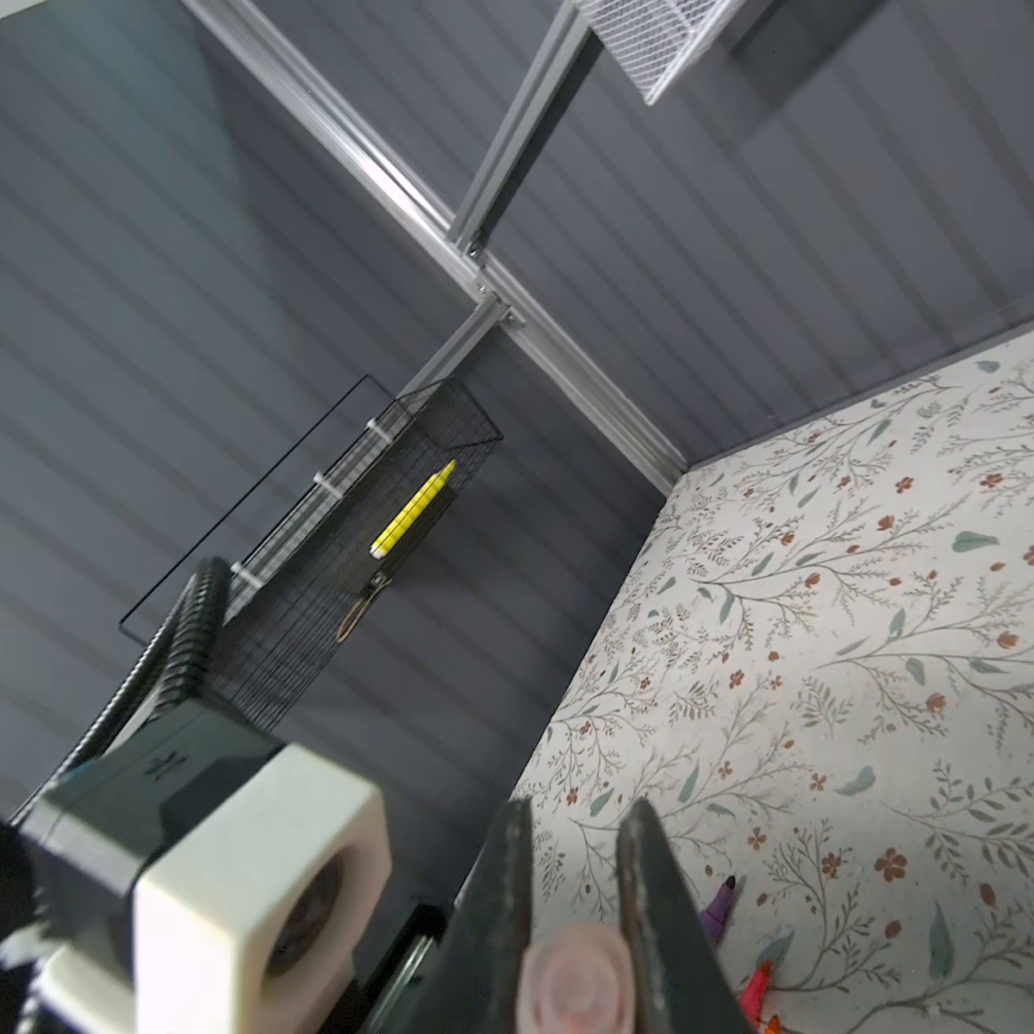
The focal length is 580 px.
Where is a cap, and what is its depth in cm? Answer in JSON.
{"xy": [576, 987], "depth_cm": 6.1}
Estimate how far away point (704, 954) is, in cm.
6.1
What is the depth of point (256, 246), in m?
0.710
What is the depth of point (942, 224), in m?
0.520
